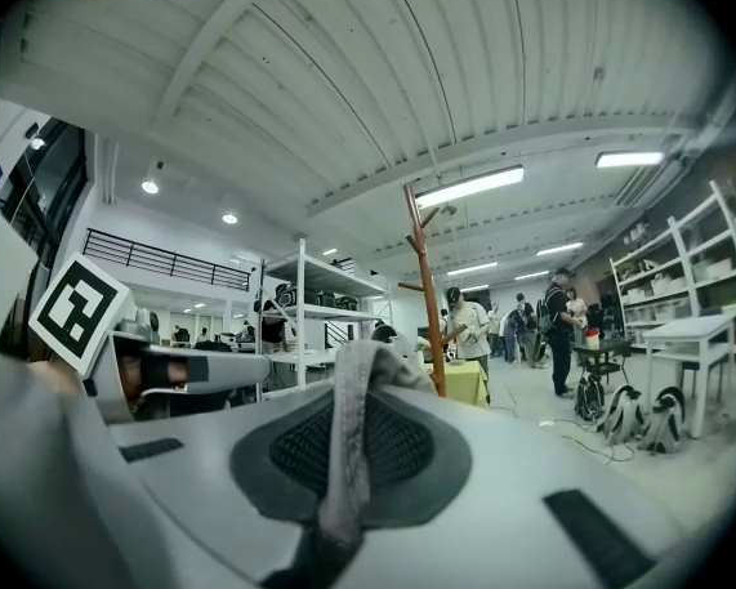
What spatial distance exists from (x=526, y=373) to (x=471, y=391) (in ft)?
9.046

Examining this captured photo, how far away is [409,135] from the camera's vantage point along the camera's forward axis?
147.8cm

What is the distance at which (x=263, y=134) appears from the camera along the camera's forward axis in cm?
127.1

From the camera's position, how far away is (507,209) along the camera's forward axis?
2606 mm

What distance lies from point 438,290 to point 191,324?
9121 mm

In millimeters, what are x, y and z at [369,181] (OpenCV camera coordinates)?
(25, -1240, 1932)

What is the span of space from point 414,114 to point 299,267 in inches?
62.77

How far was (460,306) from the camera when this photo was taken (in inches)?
90.84

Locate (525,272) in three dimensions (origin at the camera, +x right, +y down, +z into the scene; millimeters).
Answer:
(4117, -536, 4328)

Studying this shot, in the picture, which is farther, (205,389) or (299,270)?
(299,270)

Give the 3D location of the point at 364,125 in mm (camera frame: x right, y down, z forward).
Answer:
(-14, -1464, 1355)

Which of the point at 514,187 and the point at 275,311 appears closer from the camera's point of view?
the point at 275,311

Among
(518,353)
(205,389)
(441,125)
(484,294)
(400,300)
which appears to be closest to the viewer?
(205,389)

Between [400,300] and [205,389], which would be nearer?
[205,389]

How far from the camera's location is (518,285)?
4.524 metres

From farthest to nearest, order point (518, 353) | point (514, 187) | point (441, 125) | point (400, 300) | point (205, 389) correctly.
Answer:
point (400, 300) → point (518, 353) → point (514, 187) → point (441, 125) → point (205, 389)

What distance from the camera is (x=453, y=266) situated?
4.733 metres

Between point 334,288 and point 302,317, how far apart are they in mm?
1247

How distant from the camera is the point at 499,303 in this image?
4711mm

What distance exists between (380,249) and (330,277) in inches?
78.80

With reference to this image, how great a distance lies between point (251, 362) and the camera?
0.141 metres

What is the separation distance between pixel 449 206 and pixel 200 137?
2639 millimetres

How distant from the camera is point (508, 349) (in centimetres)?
424.9
